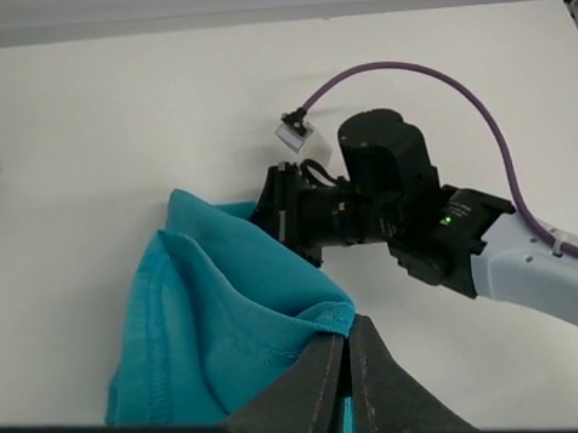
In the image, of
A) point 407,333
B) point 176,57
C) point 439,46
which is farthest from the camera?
point 439,46

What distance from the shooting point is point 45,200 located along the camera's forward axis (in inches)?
23.16

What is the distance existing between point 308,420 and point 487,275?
0.371 meters

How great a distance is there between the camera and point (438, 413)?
7.8cm

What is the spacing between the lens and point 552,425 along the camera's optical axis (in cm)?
59.4

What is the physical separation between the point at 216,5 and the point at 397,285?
15.95 inches

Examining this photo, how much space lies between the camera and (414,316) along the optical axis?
0.612 m

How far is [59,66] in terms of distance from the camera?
25.35 inches

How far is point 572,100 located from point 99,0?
0.632m

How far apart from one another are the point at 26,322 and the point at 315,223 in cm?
28.5

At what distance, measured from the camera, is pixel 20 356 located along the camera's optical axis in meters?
0.532

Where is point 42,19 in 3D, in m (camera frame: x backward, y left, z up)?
(-0.668, 0.269, 0.216)

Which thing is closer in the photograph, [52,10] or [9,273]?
[9,273]

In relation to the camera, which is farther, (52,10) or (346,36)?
(346,36)

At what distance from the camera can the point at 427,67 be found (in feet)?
2.449

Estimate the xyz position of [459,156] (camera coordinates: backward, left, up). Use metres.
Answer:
(-0.707, -0.220, 0.077)

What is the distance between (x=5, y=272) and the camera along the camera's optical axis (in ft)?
1.829
